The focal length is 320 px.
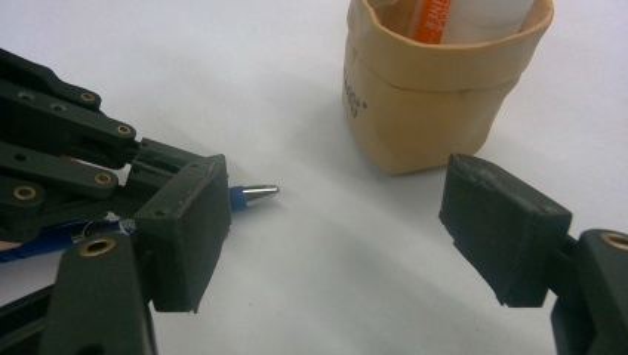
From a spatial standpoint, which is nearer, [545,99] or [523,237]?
[523,237]

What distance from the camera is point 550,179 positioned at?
0.517ft

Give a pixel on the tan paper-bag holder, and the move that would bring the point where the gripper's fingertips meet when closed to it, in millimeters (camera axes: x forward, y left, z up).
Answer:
(437, 95), offset (3, -36, 36)

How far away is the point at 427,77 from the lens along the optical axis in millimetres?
109

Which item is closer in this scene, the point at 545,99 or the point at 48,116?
the point at 48,116

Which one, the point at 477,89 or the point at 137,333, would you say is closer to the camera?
the point at 137,333

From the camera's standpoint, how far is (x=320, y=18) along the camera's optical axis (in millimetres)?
248

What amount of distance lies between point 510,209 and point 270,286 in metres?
0.098

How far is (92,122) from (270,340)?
0.111m

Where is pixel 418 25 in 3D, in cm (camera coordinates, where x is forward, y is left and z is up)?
(14.8, -4.8, 7.0)

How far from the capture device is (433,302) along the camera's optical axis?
0.130 meters

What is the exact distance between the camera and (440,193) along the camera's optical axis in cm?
15.8

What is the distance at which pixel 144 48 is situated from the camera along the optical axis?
0.242m

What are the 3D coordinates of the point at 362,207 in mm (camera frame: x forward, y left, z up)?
(156, -24, -15)

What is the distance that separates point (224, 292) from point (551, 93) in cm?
21.1

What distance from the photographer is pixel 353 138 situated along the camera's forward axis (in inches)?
7.09

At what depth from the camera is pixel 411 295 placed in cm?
13.2

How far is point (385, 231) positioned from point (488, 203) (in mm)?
69
